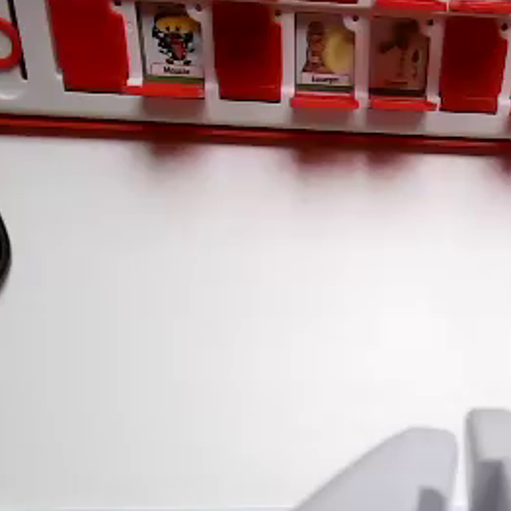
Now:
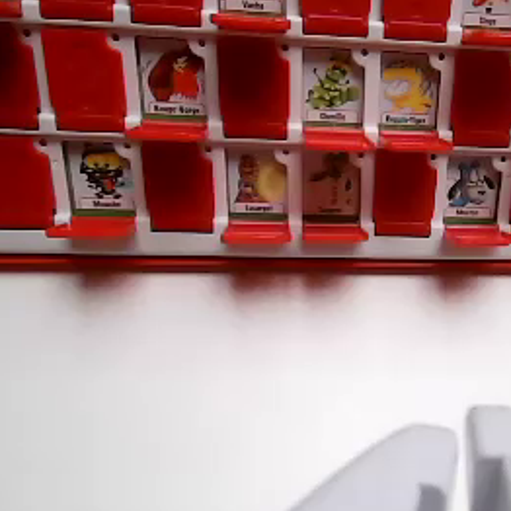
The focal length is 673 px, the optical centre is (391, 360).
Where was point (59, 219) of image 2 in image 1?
[132, 84]
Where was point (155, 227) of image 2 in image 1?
[223, 95]
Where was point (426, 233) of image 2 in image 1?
[492, 109]
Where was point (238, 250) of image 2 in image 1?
[304, 123]
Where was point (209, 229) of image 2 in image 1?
[276, 99]
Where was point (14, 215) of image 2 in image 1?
[89, 78]
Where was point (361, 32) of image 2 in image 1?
out of view
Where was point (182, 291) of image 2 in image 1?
[247, 164]
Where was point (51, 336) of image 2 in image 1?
[124, 201]
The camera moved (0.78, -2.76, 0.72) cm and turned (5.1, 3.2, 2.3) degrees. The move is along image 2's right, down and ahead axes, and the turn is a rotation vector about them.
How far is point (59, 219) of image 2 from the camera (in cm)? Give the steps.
Same point in image 1: (132, 84)
Lens distortion: small
Without the rotation = (132, 84) rotated by (-5.1, -3.2, -2.3) degrees = (87, 157)
Shift in y = 157 - 219 = -62 px
Pixels from centre = 157 - 360 = -203 px
Depth = (focal length × move down - pixels from centre × move ahead) / shift = (673 × (-2.76) - (-203) × 0.72) / (-62) = (-1857.48 - (-146.16)) / (-62) = -1711.32 / (-62) = 27.6 cm
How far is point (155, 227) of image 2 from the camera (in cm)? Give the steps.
Same point in image 1: (223, 95)
Lens distortion: small
Without the rotation = (223, 95) rotated by (-5.1, -3.2, -2.3) degrees = (179, 166)
Shift in y = 166 - 227 = -61 px
Pixels from centre = 166 - 360 = -194 px
Depth = (focal length × move down - pixels from centre × move ahead) / shift = (673 × (-2.76) - (-194) × 0.72) / (-61) = (-1857.48 - (-139.68)) / (-61) = -1717.8 / (-61) = 28.2 cm
